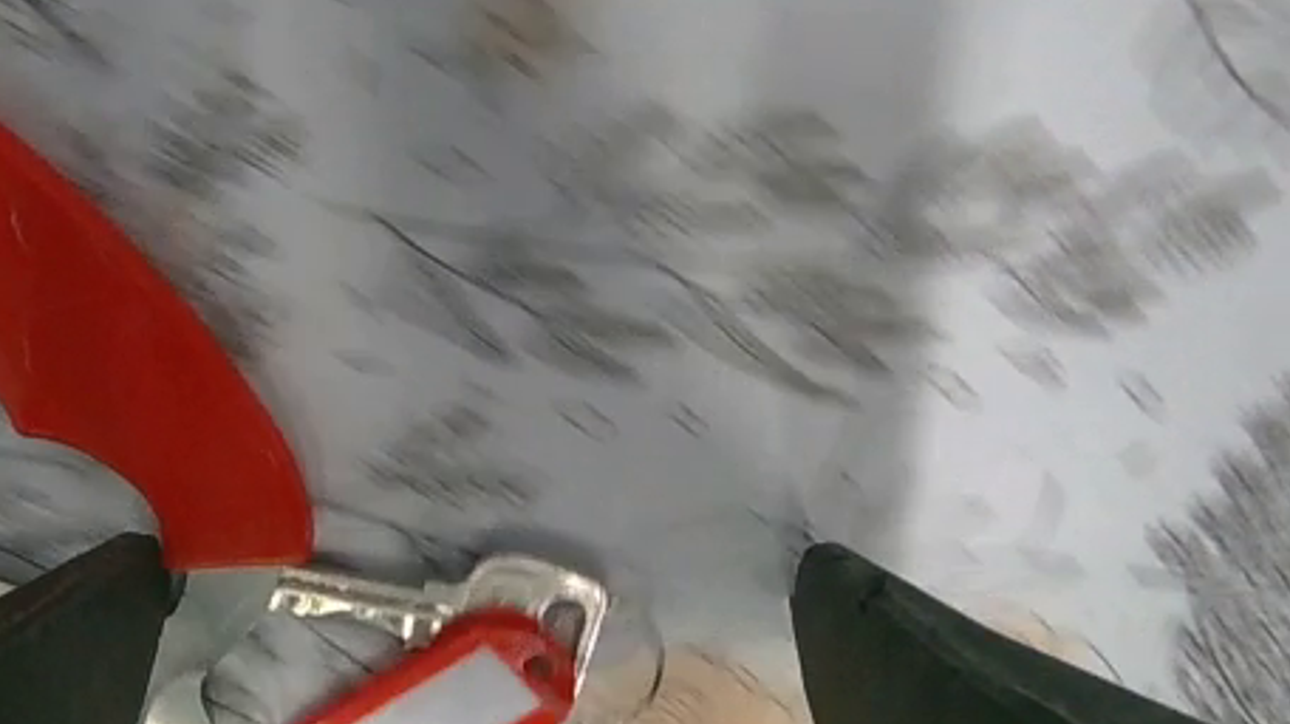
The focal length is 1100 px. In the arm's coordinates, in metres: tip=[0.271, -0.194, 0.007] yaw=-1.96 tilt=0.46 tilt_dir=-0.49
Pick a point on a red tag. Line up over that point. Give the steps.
Red tag: pixel (471, 699)
Where the gripper would land: (464, 562)
Gap right in the image: about 0.001 m
Gap up in the image: about -0.021 m
Image right, in the arm's axes = (cos(yaw), sin(yaw)) = (cos(-1.96), sin(-1.96)) = (-0.379, -0.925)
Image up, in the arm's axes = (-sin(yaw), cos(yaw)) = (0.925, -0.379)
Move = gap right * image right + gap up * image up = 0.001 * (-0.379, -0.925) + (-0.021) * (0.925, -0.379) = (-0.020, 0.007) m
New position = tip + move = (0.271, -0.194) + (-0.020, 0.007) = (0.251, -0.187) m
Distance to move = sqrt((-0.020)^2 + 0.007^2) = 0.021 m
Already lined up (within 0.02 m)? 0.021 >= 0.02, so no
